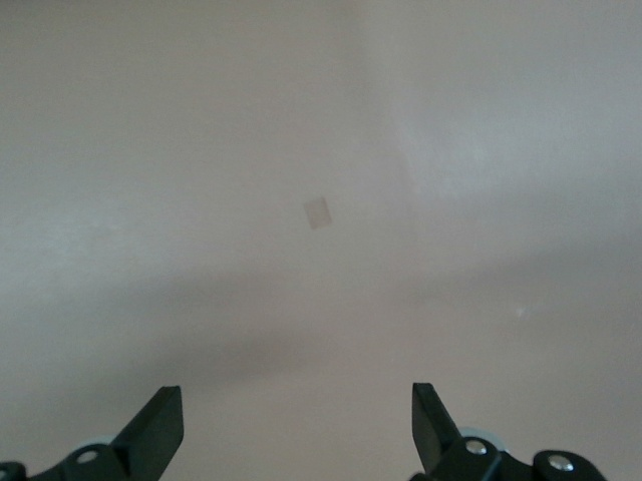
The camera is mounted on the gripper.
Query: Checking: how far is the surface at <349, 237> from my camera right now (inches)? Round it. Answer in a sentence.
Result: The surface at <349, 237> lies at roughly 16 inches from the camera.
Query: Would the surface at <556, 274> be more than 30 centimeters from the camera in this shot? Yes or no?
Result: Yes.
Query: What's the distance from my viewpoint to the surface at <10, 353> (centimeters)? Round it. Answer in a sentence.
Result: The surface at <10, 353> lies at roughly 40 centimeters from the camera.
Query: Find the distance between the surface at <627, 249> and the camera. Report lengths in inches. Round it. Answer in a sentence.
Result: The camera is separated from the surface at <627, 249> by 17 inches.
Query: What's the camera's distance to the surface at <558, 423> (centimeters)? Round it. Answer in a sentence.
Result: From the viewpoint of this photo, the surface at <558, 423> is 43 centimeters away.
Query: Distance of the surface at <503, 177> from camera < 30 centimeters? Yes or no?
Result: No.
